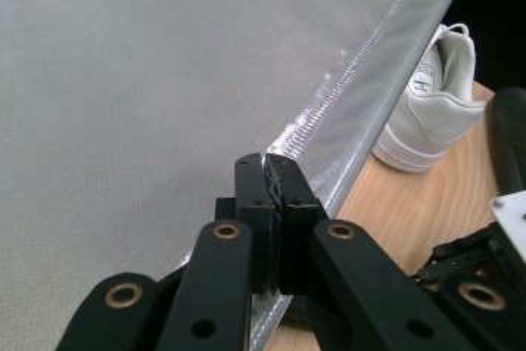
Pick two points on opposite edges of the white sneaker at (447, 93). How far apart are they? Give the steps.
Real size ≈ 14.2 cm
Edge pixels: (405, 170), (473, 46)
Size in the image = √((473 − 405)² + (170 − 46)²) = 141 px
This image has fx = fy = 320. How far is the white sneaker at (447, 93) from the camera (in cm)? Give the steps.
Distance from the camera = focal length × real size / size in the image = 320 × 14.2 / 141 = 32.2 cm
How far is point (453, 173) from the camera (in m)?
0.386
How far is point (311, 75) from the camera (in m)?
0.152
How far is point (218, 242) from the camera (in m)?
0.068
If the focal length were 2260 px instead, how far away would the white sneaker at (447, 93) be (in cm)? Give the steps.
Distance from the camera = focal length × real size / size in the image = 2260 × 14.2 / 141 = 227.6 cm
